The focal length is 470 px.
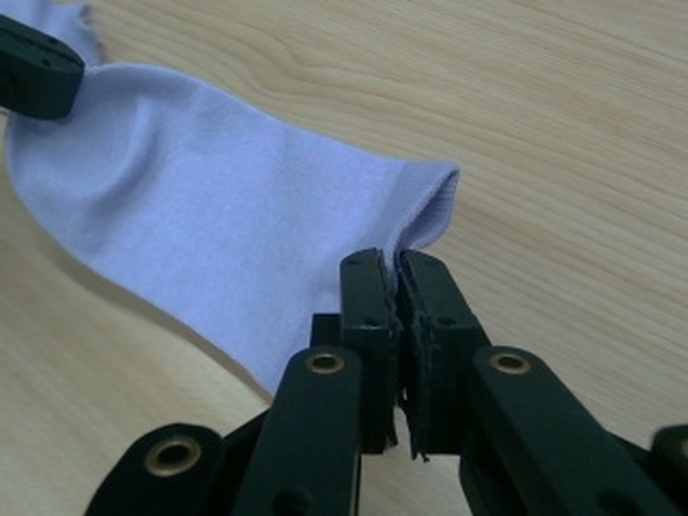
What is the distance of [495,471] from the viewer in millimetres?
64

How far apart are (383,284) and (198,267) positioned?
10.4 cm

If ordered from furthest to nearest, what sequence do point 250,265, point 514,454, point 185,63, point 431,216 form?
point 185,63, point 250,265, point 431,216, point 514,454

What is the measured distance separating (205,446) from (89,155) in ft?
0.523

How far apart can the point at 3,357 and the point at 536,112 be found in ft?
0.824

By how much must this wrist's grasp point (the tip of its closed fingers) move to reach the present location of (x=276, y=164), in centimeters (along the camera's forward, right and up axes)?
(6.0, -3.5, 4.1)

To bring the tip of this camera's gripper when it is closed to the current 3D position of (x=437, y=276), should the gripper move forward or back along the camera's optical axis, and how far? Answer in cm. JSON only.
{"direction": "back", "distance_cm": 1.9}

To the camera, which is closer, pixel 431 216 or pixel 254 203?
pixel 431 216

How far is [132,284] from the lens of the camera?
0.178 metres

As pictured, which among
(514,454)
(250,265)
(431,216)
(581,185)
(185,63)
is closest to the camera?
(514,454)

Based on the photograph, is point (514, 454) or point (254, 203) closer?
point (514, 454)

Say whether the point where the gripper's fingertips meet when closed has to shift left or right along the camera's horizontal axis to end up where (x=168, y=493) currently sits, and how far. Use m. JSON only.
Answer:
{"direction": "left", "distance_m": 0.028}

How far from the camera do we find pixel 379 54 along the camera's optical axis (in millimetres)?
251

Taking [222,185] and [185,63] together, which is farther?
[185,63]

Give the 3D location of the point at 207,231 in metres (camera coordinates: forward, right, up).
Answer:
(0.178, -0.052, 0.010)

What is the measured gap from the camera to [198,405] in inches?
6.51

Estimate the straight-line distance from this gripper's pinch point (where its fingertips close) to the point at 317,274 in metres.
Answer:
0.038

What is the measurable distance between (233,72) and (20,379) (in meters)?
0.178

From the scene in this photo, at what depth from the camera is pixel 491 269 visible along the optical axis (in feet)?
0.594

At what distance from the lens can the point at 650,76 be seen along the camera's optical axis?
224 mm

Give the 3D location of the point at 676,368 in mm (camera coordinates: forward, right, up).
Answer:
(156, 112, -37)

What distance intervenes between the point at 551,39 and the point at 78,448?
284 mm

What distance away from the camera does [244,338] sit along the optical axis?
164 mm

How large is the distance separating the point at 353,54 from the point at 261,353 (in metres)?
0.174

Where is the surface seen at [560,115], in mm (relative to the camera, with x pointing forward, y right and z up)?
(217, 101, 67)

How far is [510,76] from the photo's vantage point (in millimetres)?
233

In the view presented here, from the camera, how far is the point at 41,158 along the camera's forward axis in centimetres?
18.0
